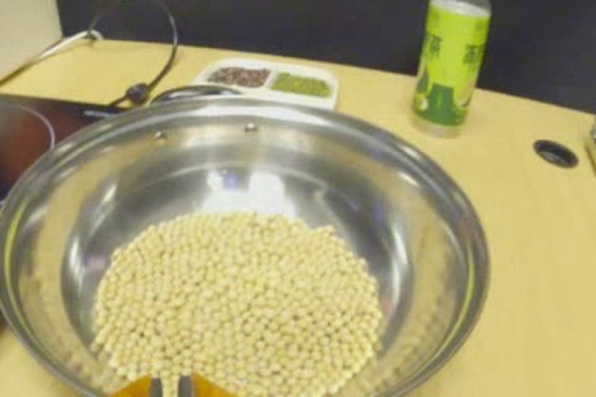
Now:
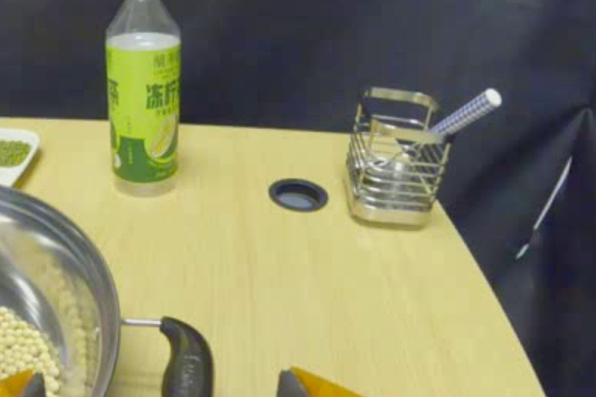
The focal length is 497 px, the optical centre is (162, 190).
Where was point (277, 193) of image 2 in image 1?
[539, 150]
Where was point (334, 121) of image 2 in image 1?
[567, 99]
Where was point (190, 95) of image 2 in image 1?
hidden
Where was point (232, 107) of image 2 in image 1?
hidden
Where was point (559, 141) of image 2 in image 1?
out of view
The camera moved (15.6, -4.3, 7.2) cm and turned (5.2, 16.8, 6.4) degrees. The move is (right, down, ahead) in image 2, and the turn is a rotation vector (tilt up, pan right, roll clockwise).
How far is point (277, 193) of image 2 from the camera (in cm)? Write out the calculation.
Same point in image 1: (539, 150)
Lens distortion: too large to triangulate
Depth by eye ≈ 44.9 cm
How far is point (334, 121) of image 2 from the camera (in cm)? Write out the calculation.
Same point in image 1: (567, 99)
Lens distortion: too large to triangulate
Depth by eye ≈ 69.4 cm
